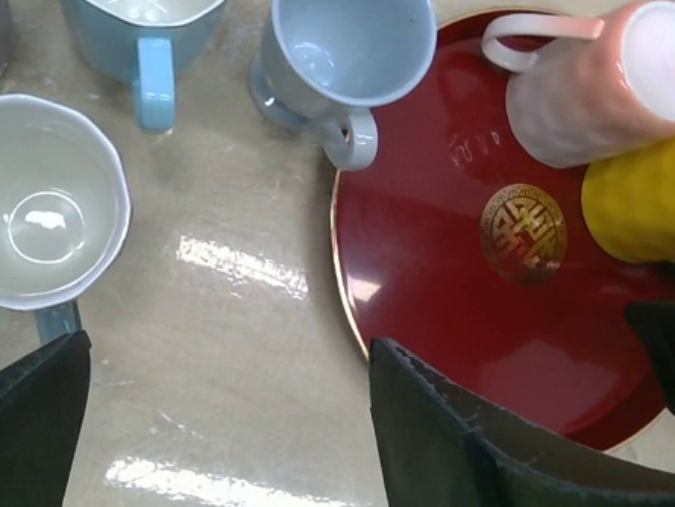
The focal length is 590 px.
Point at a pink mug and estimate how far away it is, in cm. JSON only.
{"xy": [625, 78], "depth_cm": 32.4}
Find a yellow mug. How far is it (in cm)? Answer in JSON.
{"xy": [656, 202], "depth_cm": 36.5}
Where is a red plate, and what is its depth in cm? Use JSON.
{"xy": [467, 258], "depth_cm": 39.5}
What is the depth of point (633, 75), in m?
0.325
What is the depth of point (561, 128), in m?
0.364
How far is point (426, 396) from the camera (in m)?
0.100
